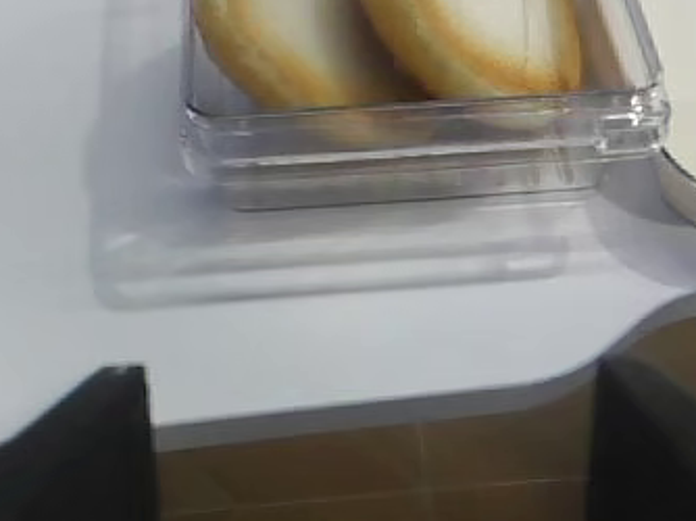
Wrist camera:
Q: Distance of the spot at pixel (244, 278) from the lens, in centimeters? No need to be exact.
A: 31 cm.
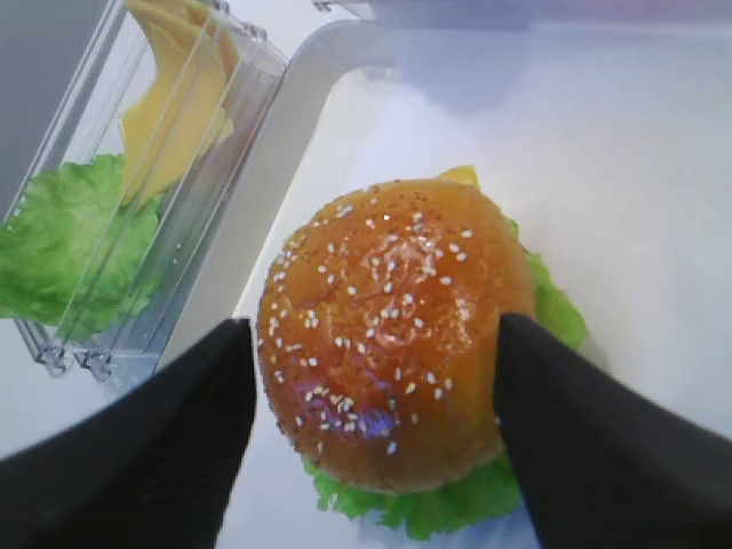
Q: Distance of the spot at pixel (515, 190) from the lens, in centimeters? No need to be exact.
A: 21 cm.
